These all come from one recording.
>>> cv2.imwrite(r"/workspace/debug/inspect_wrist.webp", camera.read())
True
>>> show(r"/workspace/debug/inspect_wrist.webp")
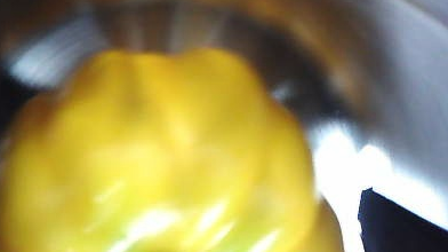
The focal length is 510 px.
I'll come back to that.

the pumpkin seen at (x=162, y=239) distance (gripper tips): 29 millimeters.
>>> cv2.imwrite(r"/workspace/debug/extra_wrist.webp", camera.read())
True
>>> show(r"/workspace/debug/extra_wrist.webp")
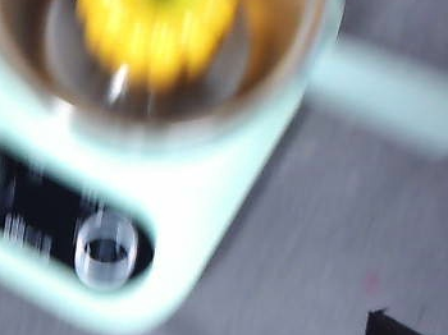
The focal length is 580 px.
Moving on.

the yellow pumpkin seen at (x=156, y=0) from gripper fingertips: 201 millimeters.
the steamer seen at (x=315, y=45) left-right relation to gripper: Right.
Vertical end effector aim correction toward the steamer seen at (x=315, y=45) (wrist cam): Up.
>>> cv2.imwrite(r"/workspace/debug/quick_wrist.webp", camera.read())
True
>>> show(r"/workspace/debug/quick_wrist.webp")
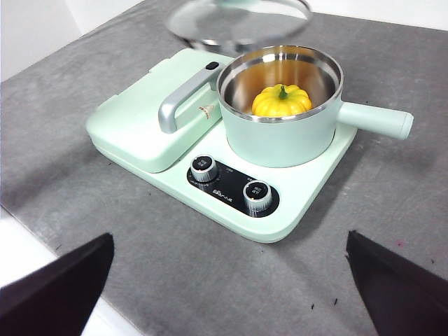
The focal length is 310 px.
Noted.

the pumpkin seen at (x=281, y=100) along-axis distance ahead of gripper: 326 millimeters.
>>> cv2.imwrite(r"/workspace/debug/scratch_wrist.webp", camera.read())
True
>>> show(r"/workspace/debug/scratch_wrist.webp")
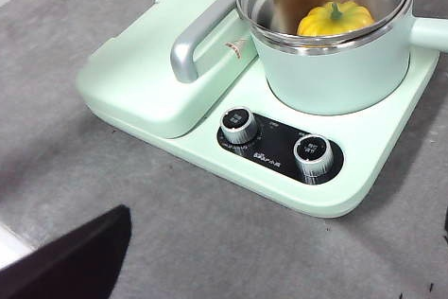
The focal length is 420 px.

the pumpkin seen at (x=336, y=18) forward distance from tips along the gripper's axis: 334 millimeters.
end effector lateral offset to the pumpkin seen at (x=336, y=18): Right by 50 millimeters.
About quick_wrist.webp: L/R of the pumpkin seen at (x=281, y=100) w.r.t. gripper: Right.
